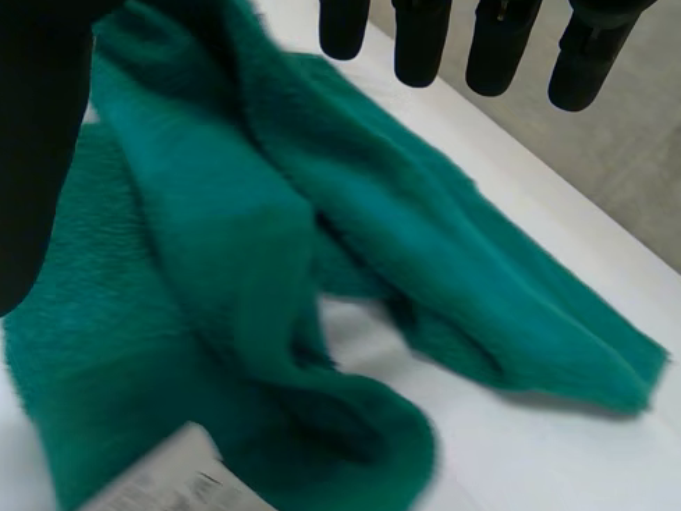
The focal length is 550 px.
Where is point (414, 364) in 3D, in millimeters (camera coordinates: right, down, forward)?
(35, 52, 263)

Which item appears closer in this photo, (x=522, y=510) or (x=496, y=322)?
(x=522, y=510)

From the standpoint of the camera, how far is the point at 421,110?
2.013ft

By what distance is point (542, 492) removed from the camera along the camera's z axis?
0.238 metres

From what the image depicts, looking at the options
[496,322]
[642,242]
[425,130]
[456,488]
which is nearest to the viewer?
[456,488]

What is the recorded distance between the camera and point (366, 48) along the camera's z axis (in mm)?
734

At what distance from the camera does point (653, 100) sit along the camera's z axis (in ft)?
2.109

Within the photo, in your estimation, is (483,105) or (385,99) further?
(483,105)

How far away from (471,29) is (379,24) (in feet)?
0.532

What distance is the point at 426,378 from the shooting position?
0.852ft

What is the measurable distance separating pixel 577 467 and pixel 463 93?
63.1 centimetres

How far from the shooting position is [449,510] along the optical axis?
20.7 cm

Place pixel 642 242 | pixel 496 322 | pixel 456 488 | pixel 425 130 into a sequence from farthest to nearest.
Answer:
pixel 642 242, pixel 425 130, pixel 496 322, pixel 456 488

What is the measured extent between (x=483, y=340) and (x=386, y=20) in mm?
722

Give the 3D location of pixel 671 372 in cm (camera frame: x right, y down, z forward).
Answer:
(23.9, 8.5, 39.9)

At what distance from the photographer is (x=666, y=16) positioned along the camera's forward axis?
0.628m

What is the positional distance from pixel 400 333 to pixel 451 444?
2.43 inches

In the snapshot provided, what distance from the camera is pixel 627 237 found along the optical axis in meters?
0.649

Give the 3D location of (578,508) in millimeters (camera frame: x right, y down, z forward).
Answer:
(105, 112, 241)

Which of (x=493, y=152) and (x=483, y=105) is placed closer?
(x=493, y=152)

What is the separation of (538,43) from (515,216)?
0.344 metres

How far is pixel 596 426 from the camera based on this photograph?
29.6cm

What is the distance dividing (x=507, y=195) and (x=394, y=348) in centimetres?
30.8
